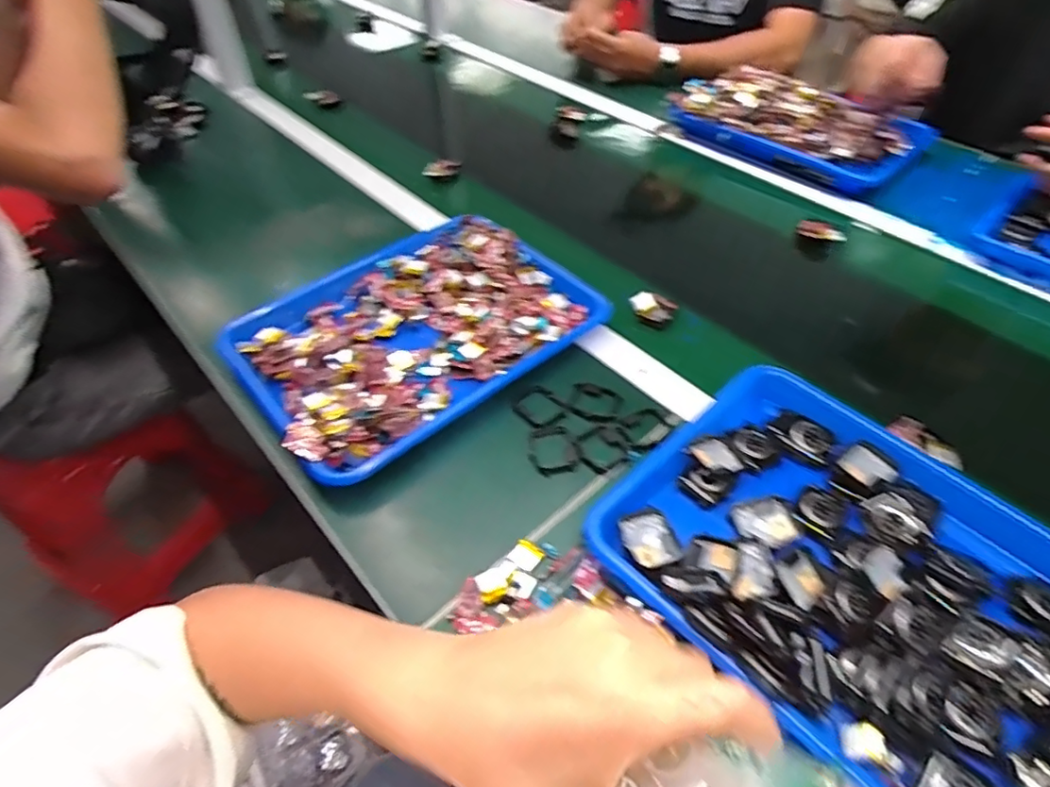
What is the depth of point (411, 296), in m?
0.567
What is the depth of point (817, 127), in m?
0.851
